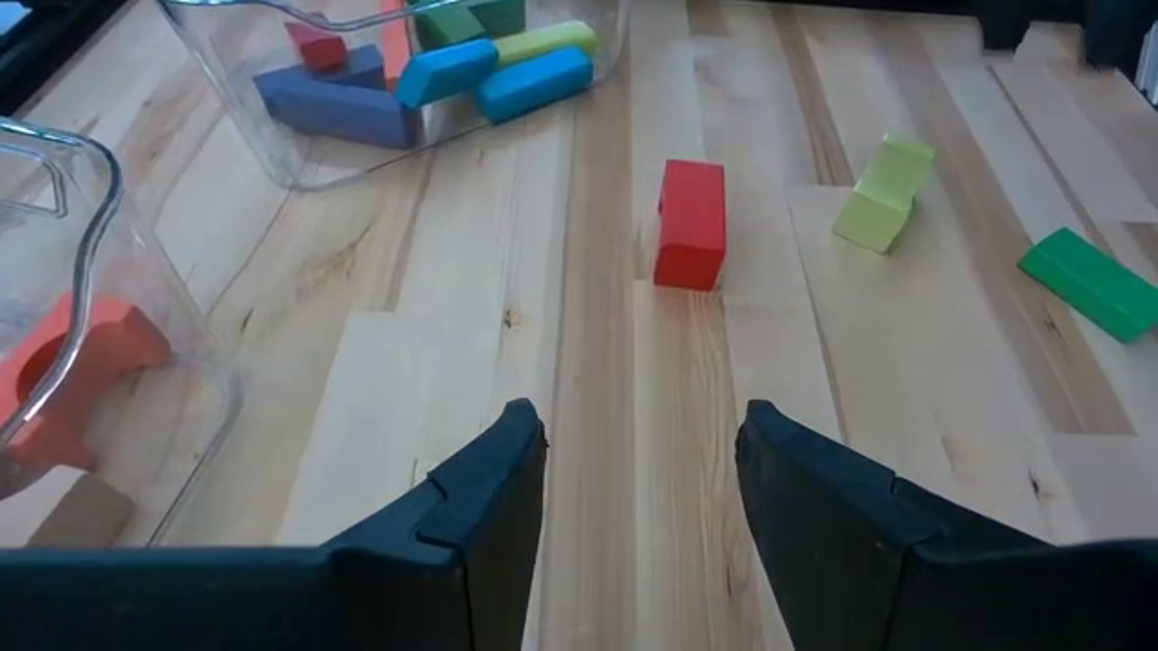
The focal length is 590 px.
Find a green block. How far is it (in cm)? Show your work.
Location: (1068, 263)
Endpoints: (1077, 308), (1111, 261)
Size in the image = √((1111 - 1077)² + (308 - 261)²) = 58 px
Real size ≈ 2.9 cm
Distance from the camera = focal length · real size / size in the image = 590 · 2.9 / 58 = 29.5 cm
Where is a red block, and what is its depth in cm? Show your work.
Location: (693, 234)
Endpoints: (661, 223), (724, 228)
Size in the image = √((724 - 661)² + (228 - 223)²) = 63 px
Real size ≈ 2.9 cm
Distance from the camera = focal length · real size / size in the image = 590 · 2.9 / 63 = 27.2 cm
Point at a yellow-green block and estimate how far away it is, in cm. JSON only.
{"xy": [520, 46], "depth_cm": 36.5}
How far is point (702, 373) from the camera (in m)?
0.26
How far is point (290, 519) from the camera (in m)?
0.21
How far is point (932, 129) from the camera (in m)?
0.37
